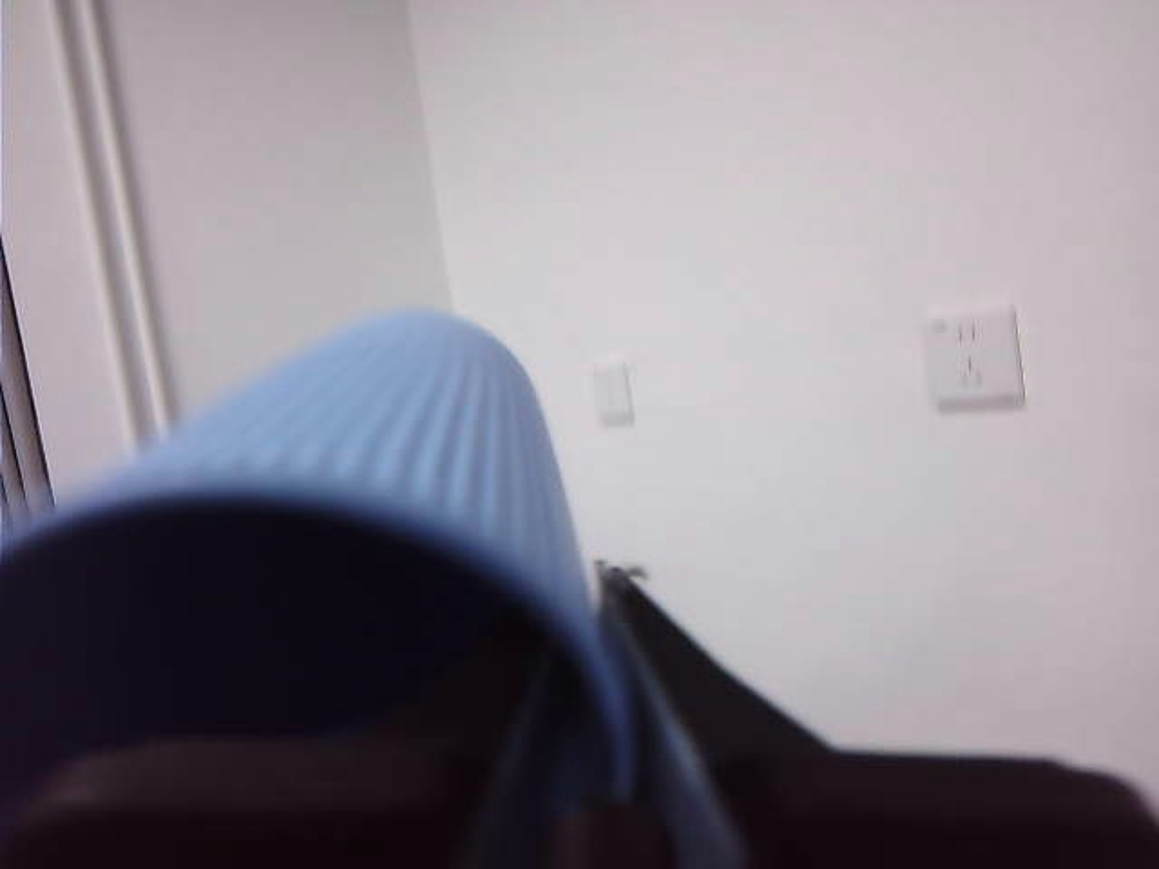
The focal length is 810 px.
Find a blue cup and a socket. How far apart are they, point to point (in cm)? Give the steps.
Blue cup: pixel (390, 444), depth ≈ 10.4 cm
Socket: pixel (977, 355), depth ≈ 74.8 cm
Offset in the image plane ≈ 38.2 cm
Depth offset = 74.8 - 10.4 = 64.4 cm
Total distance = √(offset in the image plane² + depth offset²) = √(38.2² + 64.4²) = 74.9 cm
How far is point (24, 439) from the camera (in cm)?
112.8
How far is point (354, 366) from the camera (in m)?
0.136
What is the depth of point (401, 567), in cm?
18.9
